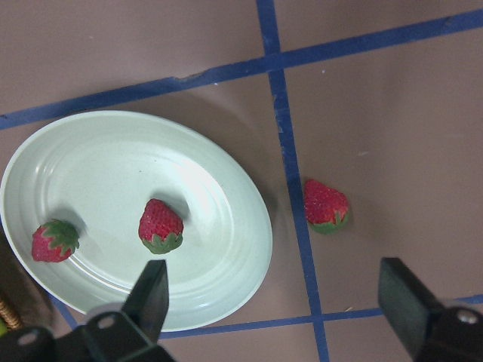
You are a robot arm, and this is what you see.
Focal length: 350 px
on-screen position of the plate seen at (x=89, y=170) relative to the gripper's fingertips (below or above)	above
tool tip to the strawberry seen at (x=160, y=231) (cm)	11
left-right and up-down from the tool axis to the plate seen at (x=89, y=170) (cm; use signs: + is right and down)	-13, -3
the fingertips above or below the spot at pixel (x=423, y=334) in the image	above
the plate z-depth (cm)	25
